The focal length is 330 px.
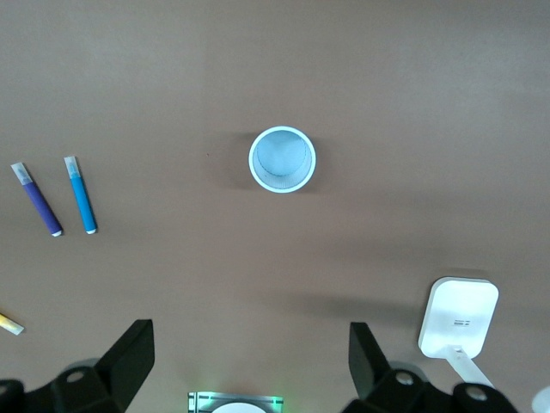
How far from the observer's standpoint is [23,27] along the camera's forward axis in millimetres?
485

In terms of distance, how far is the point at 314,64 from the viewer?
502 millimetres

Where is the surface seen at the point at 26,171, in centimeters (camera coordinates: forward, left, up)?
(54.4, 41.4, 6.0)

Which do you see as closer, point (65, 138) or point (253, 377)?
point (65, 138)

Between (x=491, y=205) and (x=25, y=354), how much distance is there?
3.011 feet

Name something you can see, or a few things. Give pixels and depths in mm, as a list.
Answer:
- light blue cup (283, 159): 539 mm

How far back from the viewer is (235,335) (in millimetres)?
640

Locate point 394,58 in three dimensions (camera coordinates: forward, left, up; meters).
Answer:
(0.501, -0.178, 0.227)

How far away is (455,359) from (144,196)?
24.29 inches

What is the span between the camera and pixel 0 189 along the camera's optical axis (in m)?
0.554

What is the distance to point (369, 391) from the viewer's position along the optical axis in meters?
0.114

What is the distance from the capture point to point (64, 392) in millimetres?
98

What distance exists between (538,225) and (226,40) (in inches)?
24.07

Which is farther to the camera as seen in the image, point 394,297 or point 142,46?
point 394,297

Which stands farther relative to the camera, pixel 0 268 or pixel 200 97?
pixel 0 268

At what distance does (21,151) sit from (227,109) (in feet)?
1.130

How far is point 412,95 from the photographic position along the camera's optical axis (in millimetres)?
516

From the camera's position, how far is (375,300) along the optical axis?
0.620 m
